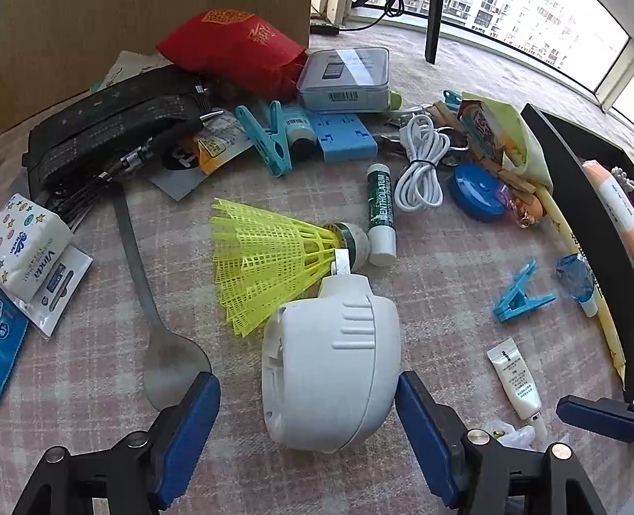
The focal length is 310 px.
front-most of the yellow shuttlecock located at <273, 260>, the red pouch located at <237, 48>: the yellow shuttlecock
front-most of the black case located at <112, 119>, the spoon located at <174, 362>: the spoon
front-most of the spot at pixel <521, 403>, the spot at pixel <434, 164>: the spot at pixel <521, 403>
